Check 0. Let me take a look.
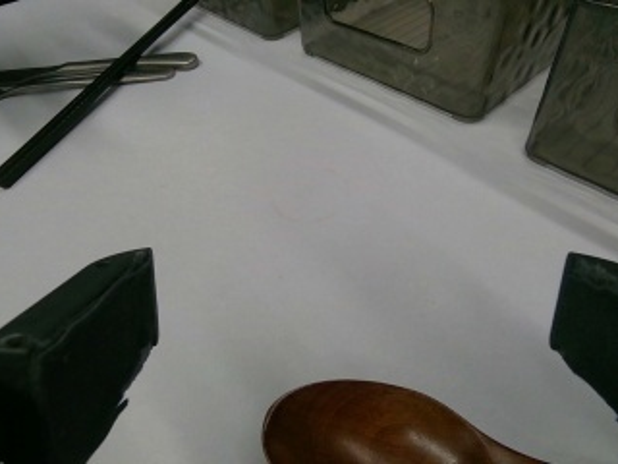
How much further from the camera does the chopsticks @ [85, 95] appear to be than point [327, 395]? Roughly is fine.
6 inches, approximately.
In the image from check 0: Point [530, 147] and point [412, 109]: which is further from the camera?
Point [412, 109].
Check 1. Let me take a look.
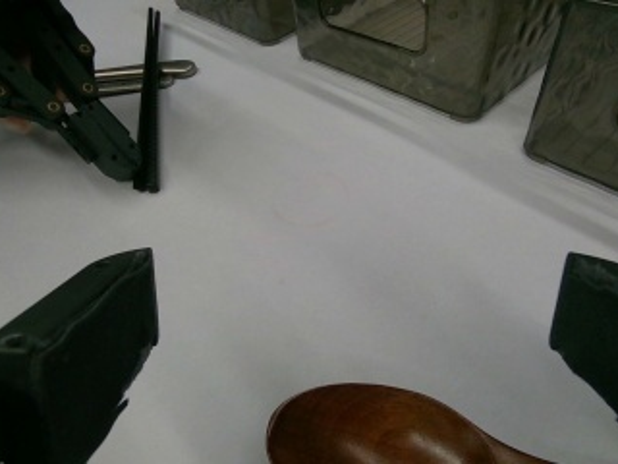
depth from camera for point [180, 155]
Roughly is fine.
I'd say 10 inches.
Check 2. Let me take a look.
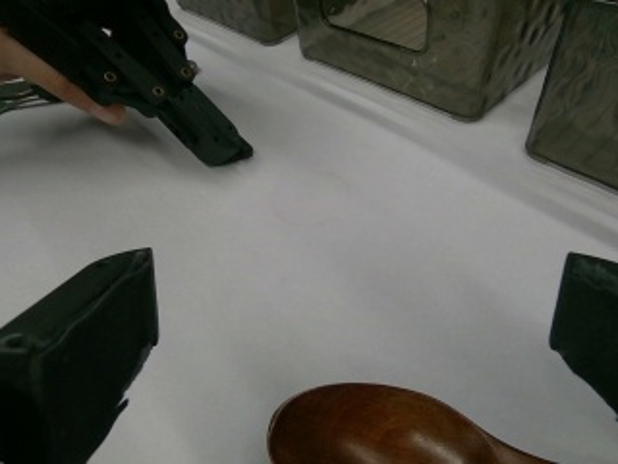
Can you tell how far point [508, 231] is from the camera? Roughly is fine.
Roughly 7 inches.
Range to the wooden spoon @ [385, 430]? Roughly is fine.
Estimated at 5 inches.
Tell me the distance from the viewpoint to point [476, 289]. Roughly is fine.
Roughly 7 inches from the viewpoint.
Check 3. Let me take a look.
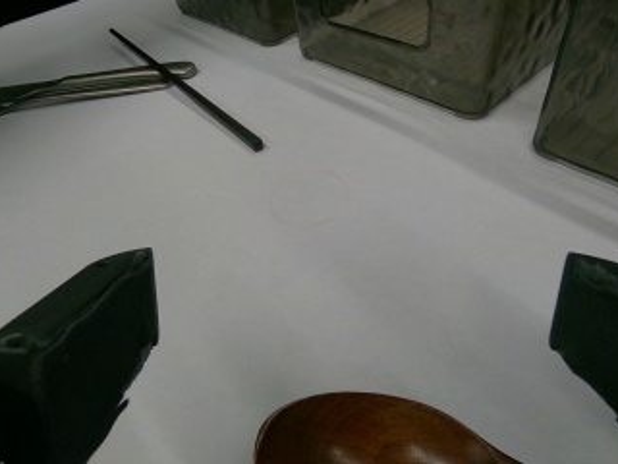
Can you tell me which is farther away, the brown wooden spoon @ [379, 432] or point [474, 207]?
Point [474, 207].
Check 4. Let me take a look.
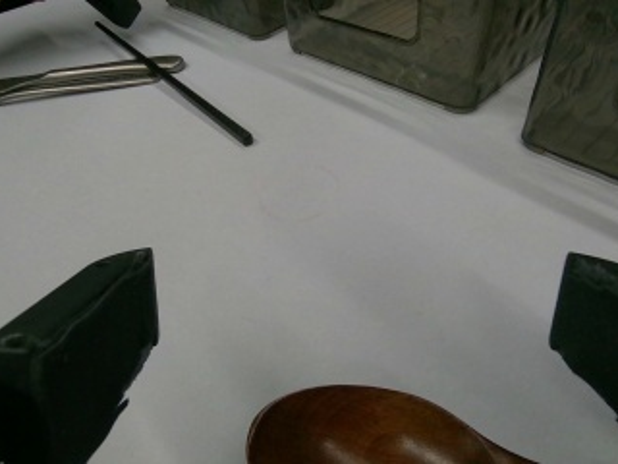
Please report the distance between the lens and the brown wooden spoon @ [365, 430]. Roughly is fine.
That's 5 inches.
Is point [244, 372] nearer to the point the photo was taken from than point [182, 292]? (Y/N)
Y
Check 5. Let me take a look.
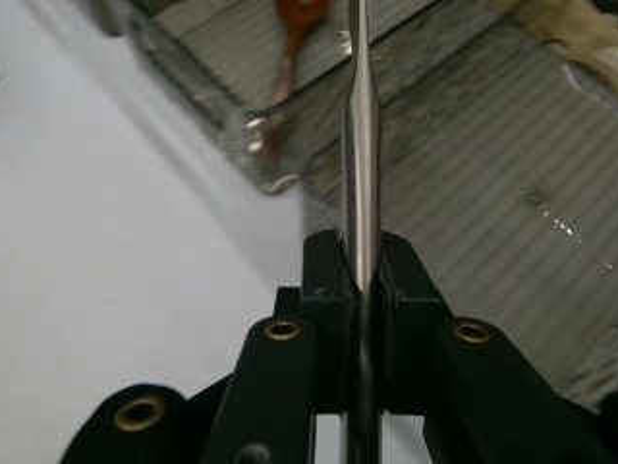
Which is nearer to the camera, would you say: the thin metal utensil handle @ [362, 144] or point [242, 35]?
the thin metal utensil handle @ [362, 144]
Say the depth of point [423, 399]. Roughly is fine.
It's about 3 inches away.
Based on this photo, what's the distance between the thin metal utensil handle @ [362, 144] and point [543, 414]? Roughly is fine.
Somewhere around 3 inches.
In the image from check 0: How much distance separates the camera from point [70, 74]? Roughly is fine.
Roughly 13 inches from the viewpoint.
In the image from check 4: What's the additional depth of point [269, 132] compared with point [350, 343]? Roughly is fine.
4 inches behind.
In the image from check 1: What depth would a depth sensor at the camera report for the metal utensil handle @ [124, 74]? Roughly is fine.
Depth: 13 inches.
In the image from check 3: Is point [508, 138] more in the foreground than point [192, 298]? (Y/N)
N
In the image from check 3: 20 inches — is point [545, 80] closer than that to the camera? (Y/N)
Y
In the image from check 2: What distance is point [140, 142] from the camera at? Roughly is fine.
Depth: 11 inches.
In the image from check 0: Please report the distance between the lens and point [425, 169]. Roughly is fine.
8 inches.
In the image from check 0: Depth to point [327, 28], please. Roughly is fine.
The depth is 11 inches.
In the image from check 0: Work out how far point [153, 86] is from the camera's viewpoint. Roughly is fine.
The camera is 12 inches from point [153, 86].
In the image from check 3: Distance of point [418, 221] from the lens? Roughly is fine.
Estimated at 7 inches.
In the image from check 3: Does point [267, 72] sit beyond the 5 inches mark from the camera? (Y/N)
Y
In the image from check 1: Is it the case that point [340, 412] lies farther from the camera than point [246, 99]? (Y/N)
N
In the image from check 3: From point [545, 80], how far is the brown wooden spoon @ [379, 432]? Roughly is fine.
It's about 9 inches.
